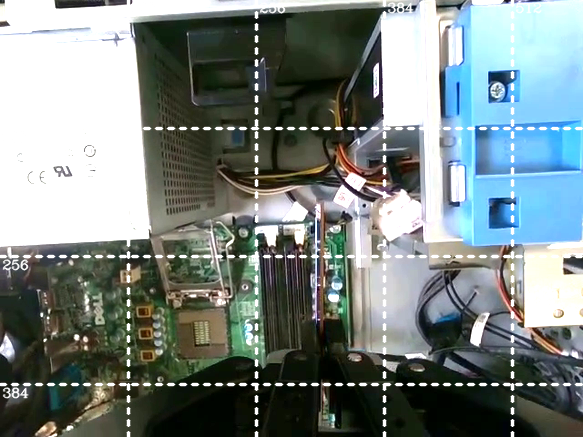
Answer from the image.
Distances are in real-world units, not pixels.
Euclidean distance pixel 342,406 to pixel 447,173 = 88 mm
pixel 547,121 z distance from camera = 122 mm
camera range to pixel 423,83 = 128 mm
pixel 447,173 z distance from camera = 132 mm
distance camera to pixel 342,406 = 108 mm
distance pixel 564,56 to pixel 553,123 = 22 mm
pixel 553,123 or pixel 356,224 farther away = pixel 356,224
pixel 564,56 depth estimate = 121 mm
